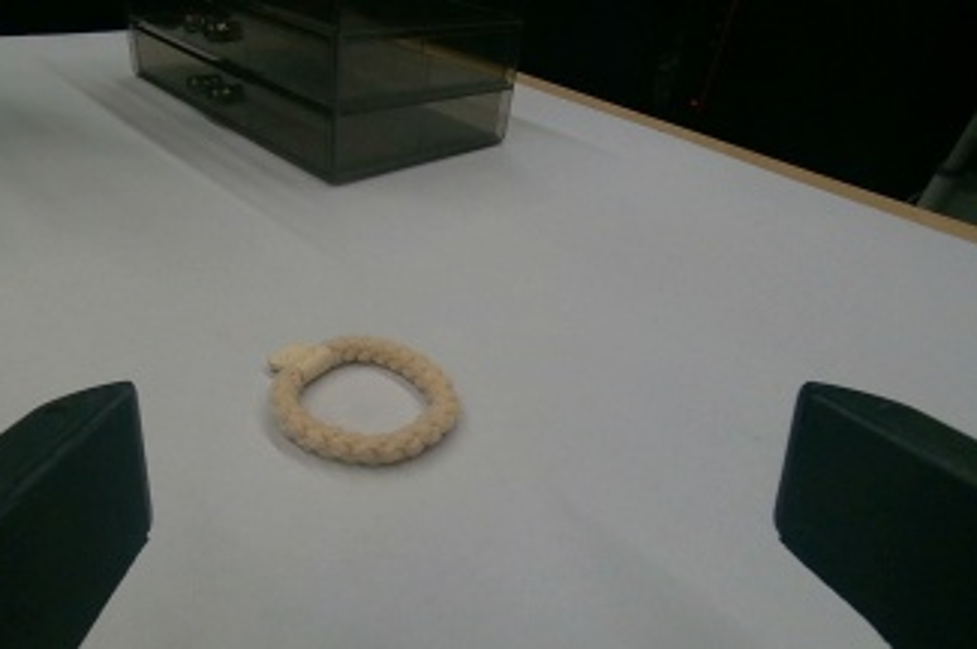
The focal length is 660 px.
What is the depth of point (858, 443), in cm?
8.0
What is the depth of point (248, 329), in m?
0.225
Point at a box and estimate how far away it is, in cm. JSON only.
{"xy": [365, 82], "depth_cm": 31.3}
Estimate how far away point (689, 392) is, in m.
0.215
